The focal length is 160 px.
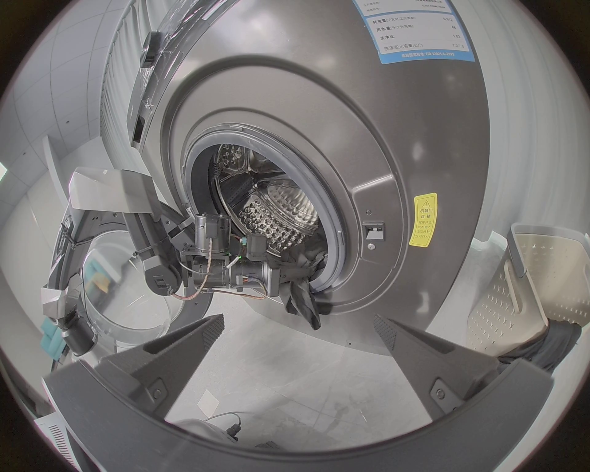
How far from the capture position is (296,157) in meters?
0.141

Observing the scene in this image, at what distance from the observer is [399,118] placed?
0.262 ft

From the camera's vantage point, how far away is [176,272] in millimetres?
196

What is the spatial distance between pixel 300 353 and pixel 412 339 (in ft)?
1.816

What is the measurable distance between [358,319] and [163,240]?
365mm

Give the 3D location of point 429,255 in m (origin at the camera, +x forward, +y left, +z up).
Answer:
(0.130, -0.134, -0.020)

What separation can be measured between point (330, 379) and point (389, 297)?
38.9 cm

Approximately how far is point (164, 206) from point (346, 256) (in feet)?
1.300

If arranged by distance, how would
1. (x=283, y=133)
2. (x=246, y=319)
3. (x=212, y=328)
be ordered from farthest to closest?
(x=246, y=319), (x=283, y=133), (x=212, y=328)

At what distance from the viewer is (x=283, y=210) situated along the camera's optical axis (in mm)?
585

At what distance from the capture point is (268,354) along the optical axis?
500 millimetres

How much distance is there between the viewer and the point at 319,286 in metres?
0.270

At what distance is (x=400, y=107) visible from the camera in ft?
0.245

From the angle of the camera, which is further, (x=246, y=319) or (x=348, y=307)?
(x=246, y=319)

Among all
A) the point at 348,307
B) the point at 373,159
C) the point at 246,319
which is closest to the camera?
the point at 373,159

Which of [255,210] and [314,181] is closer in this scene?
[314,181]

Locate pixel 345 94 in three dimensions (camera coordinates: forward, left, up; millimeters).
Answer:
(86, -35, 99)

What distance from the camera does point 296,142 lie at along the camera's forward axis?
13.5cm

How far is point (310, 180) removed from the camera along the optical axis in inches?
5.90

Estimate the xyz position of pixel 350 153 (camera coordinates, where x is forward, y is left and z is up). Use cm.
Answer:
(11.8, -4.5, 6.8)

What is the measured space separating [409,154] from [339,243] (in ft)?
0.384

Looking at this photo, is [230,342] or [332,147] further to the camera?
[230,342]

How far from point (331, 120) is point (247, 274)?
21.4cm
